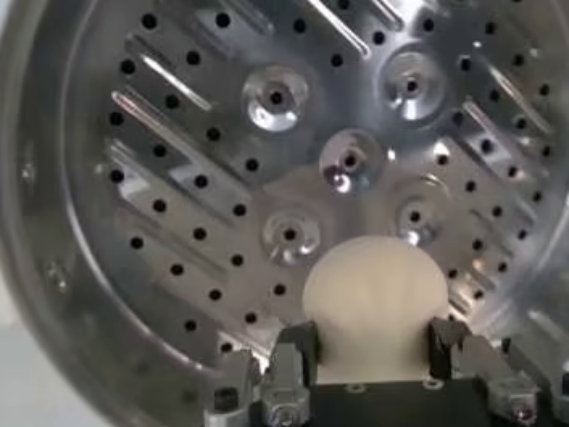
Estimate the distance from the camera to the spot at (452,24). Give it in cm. 27.1 centimeters
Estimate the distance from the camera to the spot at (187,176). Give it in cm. 27.9 centimeters
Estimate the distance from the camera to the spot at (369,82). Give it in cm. 27.6 centimeters
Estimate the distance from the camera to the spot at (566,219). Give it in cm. 30.8 centimeters
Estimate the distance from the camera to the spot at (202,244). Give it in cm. 29.2 centimeters
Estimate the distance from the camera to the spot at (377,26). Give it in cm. 26.8 centimeters
